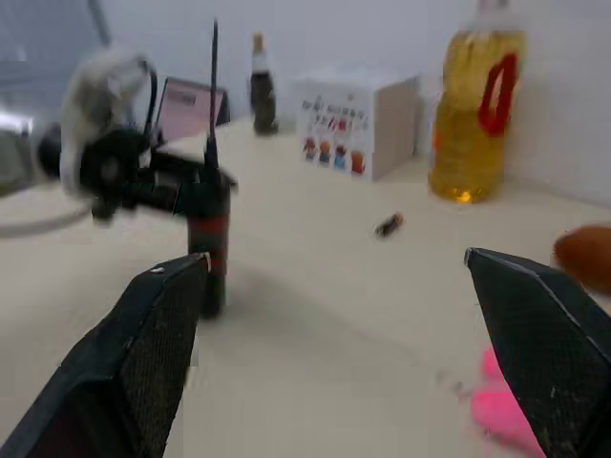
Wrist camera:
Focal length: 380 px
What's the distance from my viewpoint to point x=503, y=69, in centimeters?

It's 44 cm away.

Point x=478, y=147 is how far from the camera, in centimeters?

Close to 50 cm.

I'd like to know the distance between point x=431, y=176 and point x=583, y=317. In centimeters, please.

Around 53 cm, point to point.

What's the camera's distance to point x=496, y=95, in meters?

Point x=496, y=95 sits about 0.46 m away.

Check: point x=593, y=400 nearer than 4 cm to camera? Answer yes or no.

No.

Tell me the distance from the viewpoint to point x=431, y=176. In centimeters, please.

It's about 56 cm away.

